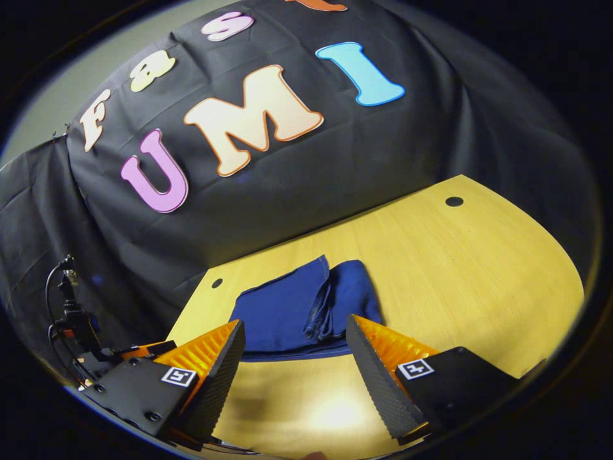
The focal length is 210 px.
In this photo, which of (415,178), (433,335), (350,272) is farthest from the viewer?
(415,178)

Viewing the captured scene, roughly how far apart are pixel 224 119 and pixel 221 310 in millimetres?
685

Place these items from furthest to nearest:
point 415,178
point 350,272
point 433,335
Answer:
point 415,178 > point 350,272 > point 433,335

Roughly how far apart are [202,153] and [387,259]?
2.123ft

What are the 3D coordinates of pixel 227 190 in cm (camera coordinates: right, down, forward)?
(-25.9, -15.2, 63.2)

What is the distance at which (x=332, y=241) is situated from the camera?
0.632 m

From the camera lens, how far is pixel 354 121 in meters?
0.517

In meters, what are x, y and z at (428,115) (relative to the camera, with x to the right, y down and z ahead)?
(0.402, -0.420, 0.480)

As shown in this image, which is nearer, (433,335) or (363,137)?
(433,335)

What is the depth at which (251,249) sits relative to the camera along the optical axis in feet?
2.546

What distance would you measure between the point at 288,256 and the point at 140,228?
681 mm

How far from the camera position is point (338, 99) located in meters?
0.484

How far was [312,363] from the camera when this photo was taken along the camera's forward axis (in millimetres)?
308

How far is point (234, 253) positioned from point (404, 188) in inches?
27.32

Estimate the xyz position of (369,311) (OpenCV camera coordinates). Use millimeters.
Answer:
(113, 161, 325)

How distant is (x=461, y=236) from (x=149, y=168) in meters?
0.992

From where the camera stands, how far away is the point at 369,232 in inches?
22.76

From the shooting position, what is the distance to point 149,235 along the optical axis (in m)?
0.713

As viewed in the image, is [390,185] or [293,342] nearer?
[293,342]

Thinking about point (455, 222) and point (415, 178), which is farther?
point (415, 178)

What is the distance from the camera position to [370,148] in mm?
557

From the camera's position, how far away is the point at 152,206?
2.102ft

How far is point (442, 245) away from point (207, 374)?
19.32 inches
